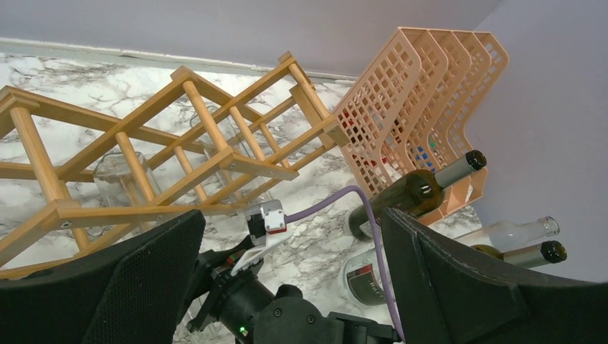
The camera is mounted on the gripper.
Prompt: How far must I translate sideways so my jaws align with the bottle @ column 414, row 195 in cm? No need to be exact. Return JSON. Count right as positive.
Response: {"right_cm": 18}

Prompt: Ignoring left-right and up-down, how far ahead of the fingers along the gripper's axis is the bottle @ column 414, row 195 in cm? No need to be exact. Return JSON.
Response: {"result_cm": 21}

